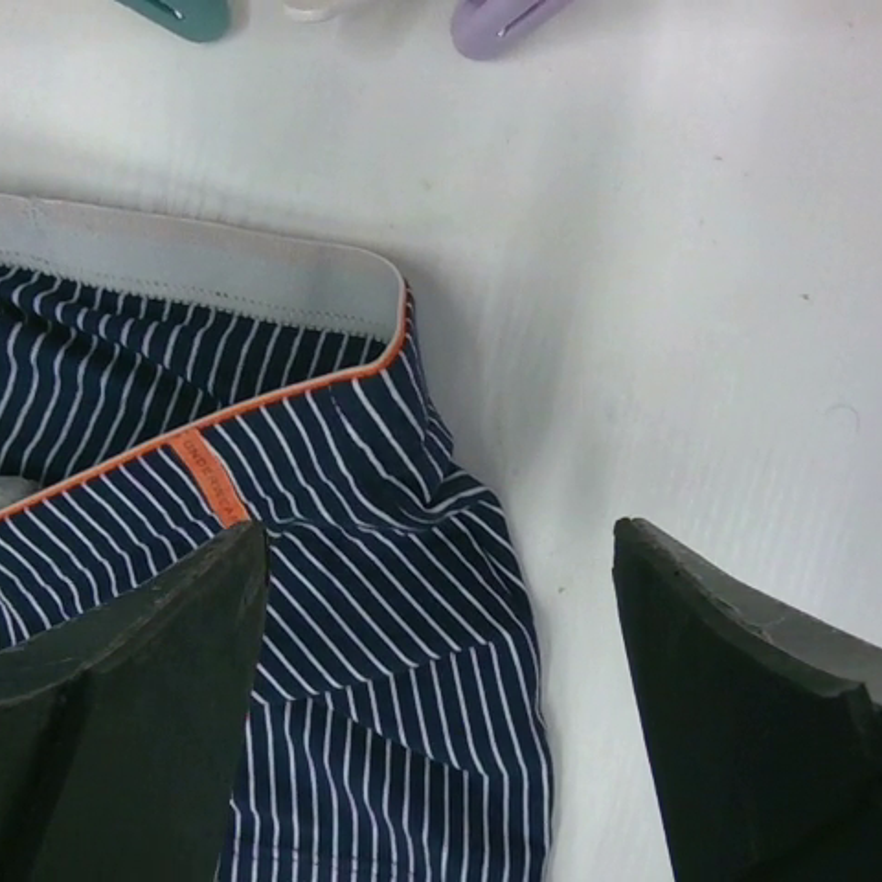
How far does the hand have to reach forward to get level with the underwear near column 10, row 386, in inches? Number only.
2.8

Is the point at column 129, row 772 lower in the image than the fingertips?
Yes.

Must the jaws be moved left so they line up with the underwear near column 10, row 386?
Yes.

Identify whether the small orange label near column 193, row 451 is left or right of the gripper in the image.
left

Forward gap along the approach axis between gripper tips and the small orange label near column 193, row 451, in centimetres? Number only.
4.6

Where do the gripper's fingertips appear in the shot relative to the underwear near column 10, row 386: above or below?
Below.

